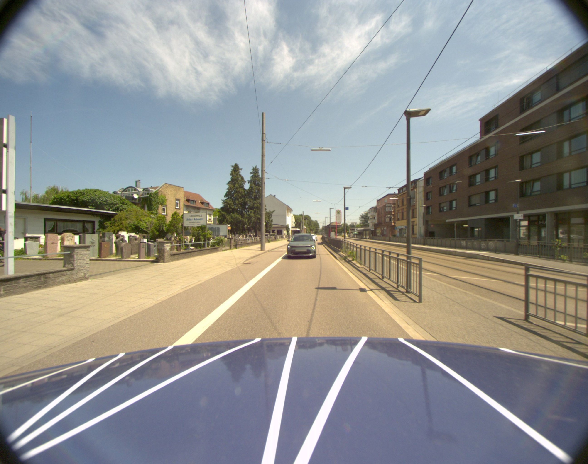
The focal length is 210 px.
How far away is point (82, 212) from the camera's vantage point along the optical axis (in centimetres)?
1535

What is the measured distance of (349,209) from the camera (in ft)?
47.3

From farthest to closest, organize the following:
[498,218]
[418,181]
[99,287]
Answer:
[418,181] > [498,218] > [99,287]

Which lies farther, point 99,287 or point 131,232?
point 131,232

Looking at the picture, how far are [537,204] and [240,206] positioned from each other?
4181cm

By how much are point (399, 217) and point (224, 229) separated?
54.0m

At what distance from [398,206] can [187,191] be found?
5792 centimetres

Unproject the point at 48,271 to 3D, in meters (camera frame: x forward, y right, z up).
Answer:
(8.28, -9.88, -1.48)

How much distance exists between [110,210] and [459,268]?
25644 millimetres

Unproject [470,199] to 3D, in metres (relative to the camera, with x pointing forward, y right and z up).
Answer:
(30.28, 25.67, 5.13)

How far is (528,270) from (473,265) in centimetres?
202

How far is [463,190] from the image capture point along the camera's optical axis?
104ft

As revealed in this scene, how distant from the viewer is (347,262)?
11.1 metres

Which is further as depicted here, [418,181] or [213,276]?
[418,181]

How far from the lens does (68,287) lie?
5769 millimetres

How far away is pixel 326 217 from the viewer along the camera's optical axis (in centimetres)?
3938

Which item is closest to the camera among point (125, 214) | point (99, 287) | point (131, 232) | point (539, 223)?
point (99, 287)

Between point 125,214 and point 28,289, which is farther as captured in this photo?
point 125,214

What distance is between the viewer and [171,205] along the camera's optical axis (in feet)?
146

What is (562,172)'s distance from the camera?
61.2ft

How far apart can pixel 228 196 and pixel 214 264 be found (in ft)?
115

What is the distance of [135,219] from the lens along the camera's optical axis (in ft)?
59.3

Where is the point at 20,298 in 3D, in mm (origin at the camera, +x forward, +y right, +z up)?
(4808, -6390, -1501)
